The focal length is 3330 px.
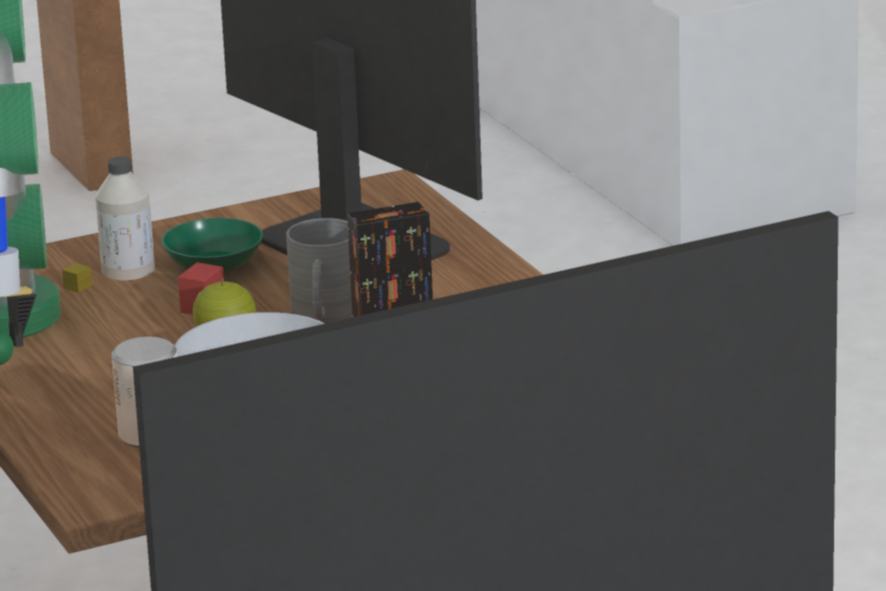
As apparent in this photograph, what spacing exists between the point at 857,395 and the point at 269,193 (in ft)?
4.427

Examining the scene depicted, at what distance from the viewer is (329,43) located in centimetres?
420.3

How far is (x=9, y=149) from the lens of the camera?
375.9cm

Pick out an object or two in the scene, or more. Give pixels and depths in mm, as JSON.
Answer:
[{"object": "monitor", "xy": [364, 90], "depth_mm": 4196}, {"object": "mug", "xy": [319, 270], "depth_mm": 4024}]

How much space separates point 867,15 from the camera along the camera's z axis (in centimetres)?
691.3

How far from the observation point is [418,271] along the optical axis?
3.915 meters

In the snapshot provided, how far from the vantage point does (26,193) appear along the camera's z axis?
4.070m

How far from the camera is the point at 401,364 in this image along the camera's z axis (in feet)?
10.968

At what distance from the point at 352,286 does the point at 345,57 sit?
0.381 metres

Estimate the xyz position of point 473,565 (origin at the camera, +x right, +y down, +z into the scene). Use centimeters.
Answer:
(3.2, 28.2, 347.1)

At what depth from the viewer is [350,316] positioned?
13.412 feet

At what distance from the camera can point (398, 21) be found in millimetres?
4097

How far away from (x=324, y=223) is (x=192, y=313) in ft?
0.656

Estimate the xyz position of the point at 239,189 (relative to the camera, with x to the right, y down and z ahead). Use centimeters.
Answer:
(-37.7, -19.6, 615.9)

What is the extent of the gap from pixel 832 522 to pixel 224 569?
2.367ft

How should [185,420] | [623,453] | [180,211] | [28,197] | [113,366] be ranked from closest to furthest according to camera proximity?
[185,420], [623,453], [113,366], [28,197], [180,211]

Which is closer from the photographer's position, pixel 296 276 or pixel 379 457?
pixel 379 457

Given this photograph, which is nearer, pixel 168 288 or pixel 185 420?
pixel 185 420
